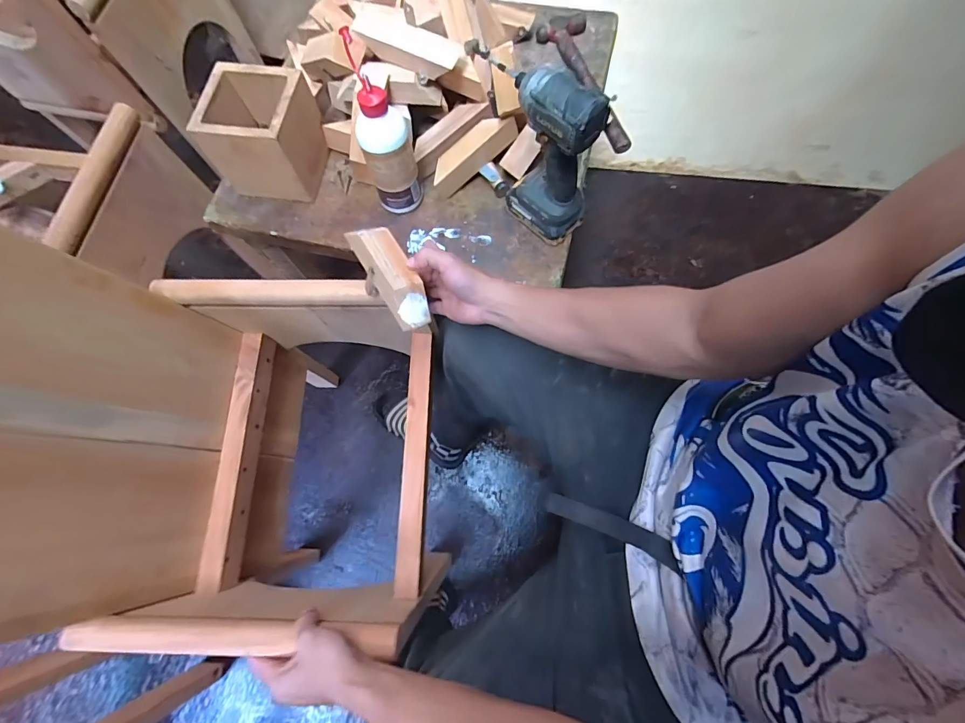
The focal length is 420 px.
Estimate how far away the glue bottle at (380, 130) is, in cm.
57.2
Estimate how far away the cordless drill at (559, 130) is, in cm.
56.3
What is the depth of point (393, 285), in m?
0.51
